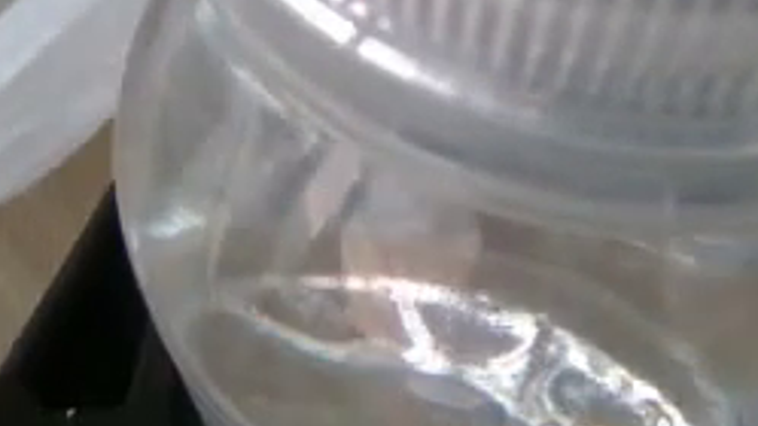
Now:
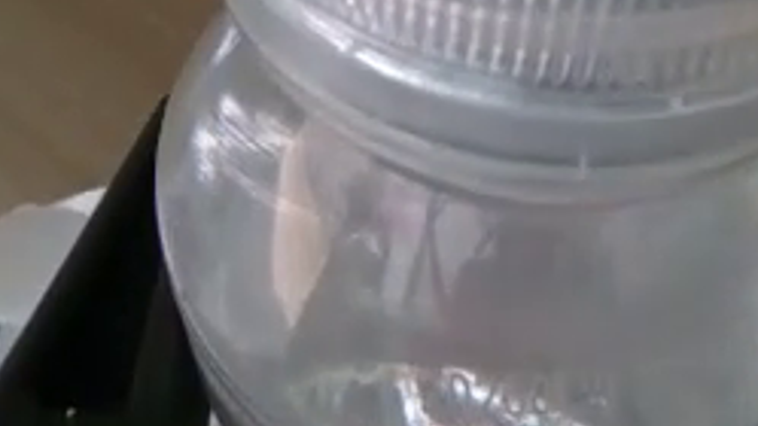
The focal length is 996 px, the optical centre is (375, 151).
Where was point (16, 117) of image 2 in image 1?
out of view
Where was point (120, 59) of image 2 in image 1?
out of view
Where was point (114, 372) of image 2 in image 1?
on the gripper
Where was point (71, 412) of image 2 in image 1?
on the gripper
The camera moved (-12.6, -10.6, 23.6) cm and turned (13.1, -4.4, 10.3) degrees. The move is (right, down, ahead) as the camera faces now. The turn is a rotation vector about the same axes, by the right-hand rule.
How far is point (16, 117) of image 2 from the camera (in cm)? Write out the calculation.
In image 1: out of view, so can't triangulate
Estimated depth ≈ 29.6 cm
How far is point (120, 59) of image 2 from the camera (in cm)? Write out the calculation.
In image 1: out of view, so can't triangulate
Estimated depth ≈ 31.4 cm
